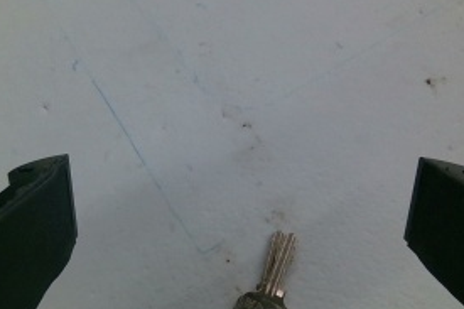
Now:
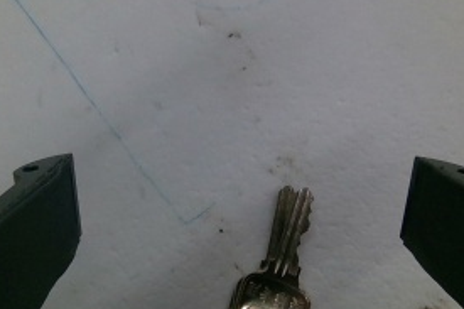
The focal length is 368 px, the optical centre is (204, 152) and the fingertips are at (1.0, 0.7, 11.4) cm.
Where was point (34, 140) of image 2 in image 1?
[98, 184]
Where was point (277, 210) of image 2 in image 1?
[270, 248]
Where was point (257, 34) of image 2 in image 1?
[263, 126]
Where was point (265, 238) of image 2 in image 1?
[260, 269]
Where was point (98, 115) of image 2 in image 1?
[146, 170]
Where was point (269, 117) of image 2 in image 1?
[268, 182]
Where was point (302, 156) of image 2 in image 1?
[291, 211]
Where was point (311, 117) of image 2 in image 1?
[298, 185]
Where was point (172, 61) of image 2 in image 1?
[202, 139]
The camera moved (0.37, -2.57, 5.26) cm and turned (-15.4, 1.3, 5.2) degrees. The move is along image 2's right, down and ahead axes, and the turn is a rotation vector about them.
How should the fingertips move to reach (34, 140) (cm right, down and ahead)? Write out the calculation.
Match in image 1: (98, 184)
Lens distortion: small
Without the rotation = (98, 184) rotated by (15.4, -1.3, -5.2) degrees = (87, 94)
Parallax in x = 87 - 34 = 53 px
Pixels from centre = 87 - 204 = -117 px
Depth = (focal length × move right - pixels from centre × move ahead) / parallax = (368 × 0.37 - (-117) × 5.26) / 53 = (136.16 - (-615.42)) / 53 = 751.58 / 53 = 14.2 cm
Right of the camera = (x - centre x) × depth / focal length = (34 - 204) × 14.2 / 368 = -6.6 cm
Down from the camera = (y - centre y) × depth / focal length = (140 - 152) × 14.2 / 368 = -0.5 cm
From the fingertips = (right, down, depth) - fingertips = (-6.6, -0.5, 14.2) - (1.0, 0.7, 11.4) = (-7.6, -1.2, 2.8) cm
Between the fingers? no
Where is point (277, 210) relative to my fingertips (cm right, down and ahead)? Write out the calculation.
Match in image 1: (270, 248)
Lens distortion: small
Without the rotation = (270, 248) rotated by (15.4, -1.3, -5.2) degrees = (263, 141)
Parallax in y = 141 - 210 = -69 px
Pixels from centre = 141 - 152 = -11 px
Depth = (focal length × move down - pixels from centre × move ahead) / parallax = (368 × (-2.57) - (-11) × 5.26) / (-69) = (-945.76 - (-57.86)) / (-69) = -887.9 / (-69) = 12.9 cm
Right of the camera = (x - centre x) × depth / focal length = (277 - 204) × 12.9 / 368 = 2.6 cm
Down from the camera = (y - centre y) × depth / focal length = (210 - 152) × 12.9 / 368 = 2.0 cm
From the fingertips = (right, down, depth) - fingertips = (2.6, 2.0, 12.9) - (1.0, 0.7, 11.4) = (1.6, 1.3, 1.5) cm
Between the fingers? maybe
